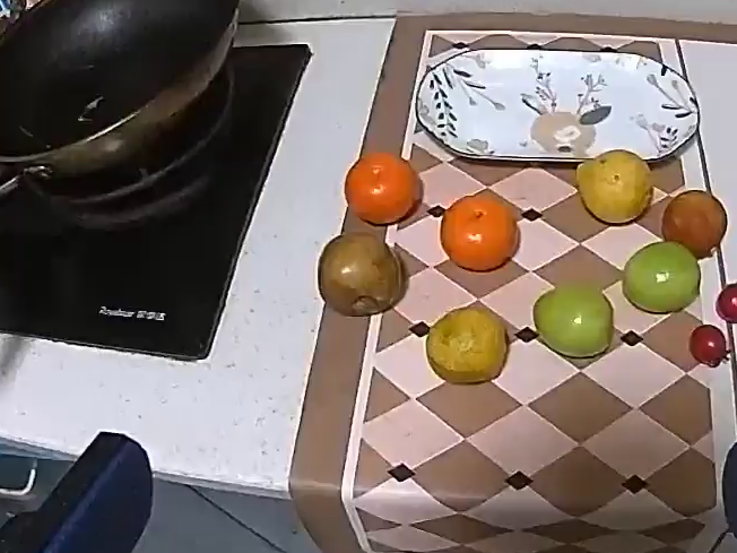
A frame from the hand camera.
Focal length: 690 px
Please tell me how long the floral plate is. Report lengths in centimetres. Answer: 28.2 centimeters
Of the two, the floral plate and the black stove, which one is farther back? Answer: The floral plate
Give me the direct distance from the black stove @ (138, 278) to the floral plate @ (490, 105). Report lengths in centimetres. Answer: 38.0 centimeters
